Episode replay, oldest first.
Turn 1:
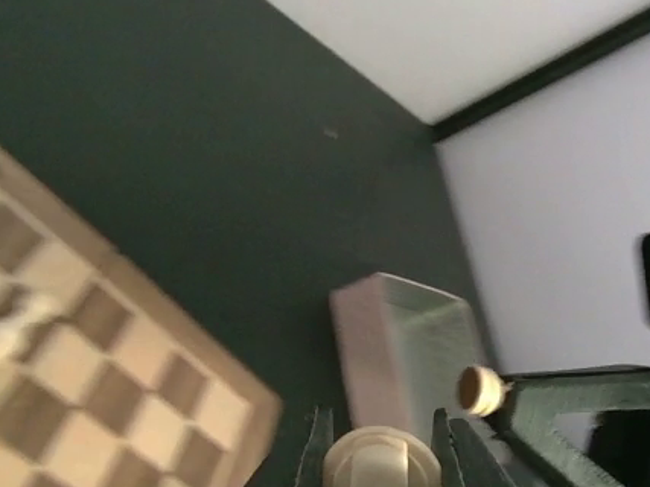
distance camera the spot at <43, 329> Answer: 289 mm.
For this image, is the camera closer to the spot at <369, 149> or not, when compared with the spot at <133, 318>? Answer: No.
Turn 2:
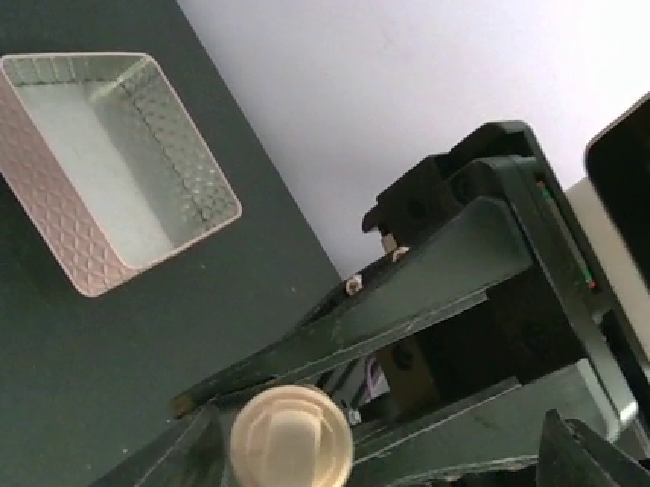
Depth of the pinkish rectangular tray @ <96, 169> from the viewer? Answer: 521 mm.
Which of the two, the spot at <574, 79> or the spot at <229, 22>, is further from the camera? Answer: The spot at <229, 22>.
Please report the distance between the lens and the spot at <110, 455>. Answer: 412 mm.
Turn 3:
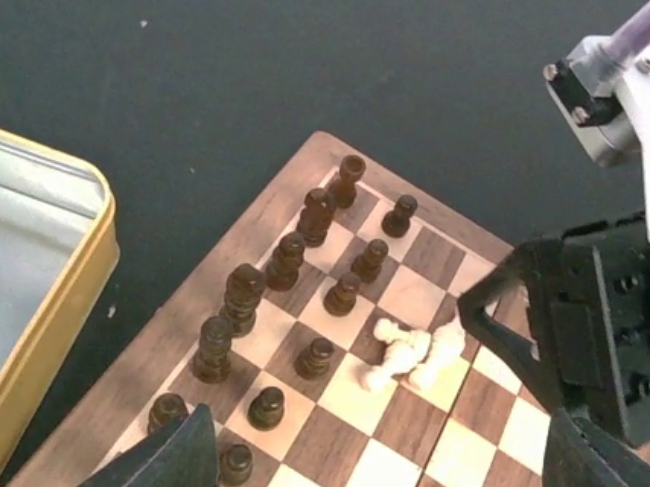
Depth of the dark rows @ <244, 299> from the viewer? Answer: 253 mm.
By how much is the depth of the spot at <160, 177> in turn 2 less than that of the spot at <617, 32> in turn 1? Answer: 245 mm.
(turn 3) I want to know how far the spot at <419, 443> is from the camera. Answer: 279 mm.
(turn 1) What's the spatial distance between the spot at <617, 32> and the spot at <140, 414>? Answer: 831 mm.
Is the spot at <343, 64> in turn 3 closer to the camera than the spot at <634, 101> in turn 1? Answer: Yes.
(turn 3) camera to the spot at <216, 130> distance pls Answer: 373 mm.
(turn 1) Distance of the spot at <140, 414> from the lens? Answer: 311 mm.
